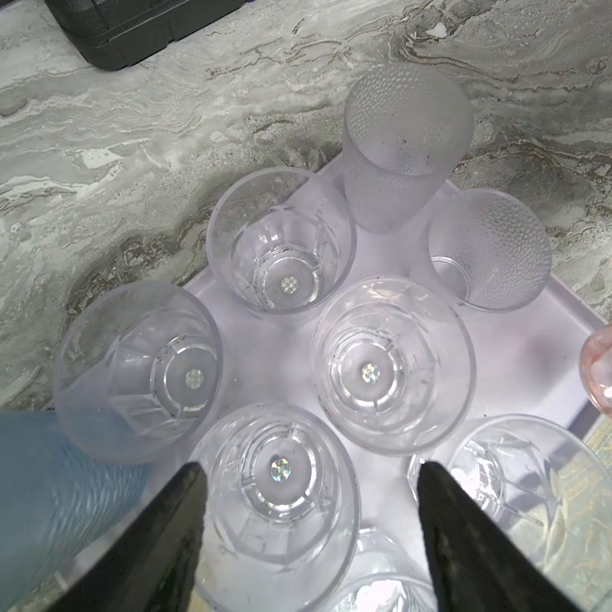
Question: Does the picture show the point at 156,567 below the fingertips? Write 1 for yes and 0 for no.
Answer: 1.

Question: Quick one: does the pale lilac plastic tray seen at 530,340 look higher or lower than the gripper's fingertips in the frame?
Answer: In the frame, the pale lilac plastic tray seen at 530,340 appears higher than the gripper's fingertips.

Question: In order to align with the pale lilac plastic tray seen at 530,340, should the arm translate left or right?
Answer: Right.

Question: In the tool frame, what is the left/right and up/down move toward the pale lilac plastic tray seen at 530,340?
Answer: It's 0.166m to the right and 0.063m down.

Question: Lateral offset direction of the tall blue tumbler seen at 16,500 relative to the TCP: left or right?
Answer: That's left.

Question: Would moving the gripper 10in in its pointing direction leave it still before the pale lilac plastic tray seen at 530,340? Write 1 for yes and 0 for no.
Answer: 0

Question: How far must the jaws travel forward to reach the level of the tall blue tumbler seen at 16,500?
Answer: 0.013m from the fingertips.

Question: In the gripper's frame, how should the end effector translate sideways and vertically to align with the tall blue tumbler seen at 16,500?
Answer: Move the gripper 0.103m to the left and 0.027m down.

